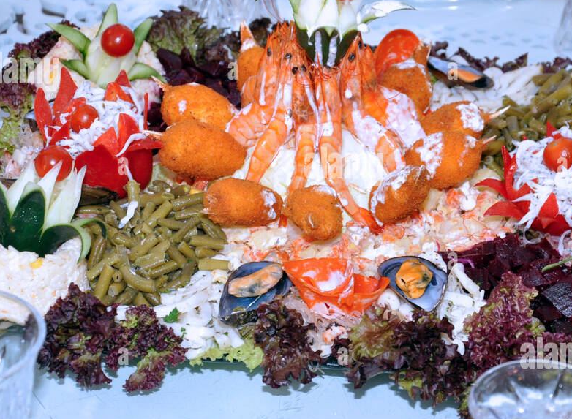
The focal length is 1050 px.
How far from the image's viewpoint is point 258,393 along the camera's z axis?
2262 millimetres

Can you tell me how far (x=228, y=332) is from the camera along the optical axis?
7.67 feet

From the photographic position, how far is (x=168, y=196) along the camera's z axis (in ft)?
8.69

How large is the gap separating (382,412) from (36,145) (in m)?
1.23

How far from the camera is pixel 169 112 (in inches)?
110

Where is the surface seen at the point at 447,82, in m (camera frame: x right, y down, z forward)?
(0.47, -0.37, 3.06)

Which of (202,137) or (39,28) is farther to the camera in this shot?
(39,28)

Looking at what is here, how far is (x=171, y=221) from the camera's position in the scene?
101 inches

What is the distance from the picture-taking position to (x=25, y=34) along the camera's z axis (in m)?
3.36

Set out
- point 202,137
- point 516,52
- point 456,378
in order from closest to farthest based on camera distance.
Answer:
point 456,378
point 202,137
point 516,52

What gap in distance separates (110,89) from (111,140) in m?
0.23

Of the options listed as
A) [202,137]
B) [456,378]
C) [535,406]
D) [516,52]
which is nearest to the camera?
[535,406]

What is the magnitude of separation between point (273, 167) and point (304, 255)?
0.27m

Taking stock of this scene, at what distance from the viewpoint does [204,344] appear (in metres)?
2.33

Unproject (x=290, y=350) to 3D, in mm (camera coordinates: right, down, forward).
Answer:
(10, 300, 2247)

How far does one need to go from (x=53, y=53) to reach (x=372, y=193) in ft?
3.61

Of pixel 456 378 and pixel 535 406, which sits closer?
pixel 535 406

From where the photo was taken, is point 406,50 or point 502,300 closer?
point 502,300

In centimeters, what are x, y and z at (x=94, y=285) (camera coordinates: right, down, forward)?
(-44, 17, 244)

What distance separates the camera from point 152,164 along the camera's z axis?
2.78 meters

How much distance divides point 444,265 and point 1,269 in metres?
1.00

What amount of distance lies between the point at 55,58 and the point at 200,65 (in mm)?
413

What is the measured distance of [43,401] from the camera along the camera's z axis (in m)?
2.24
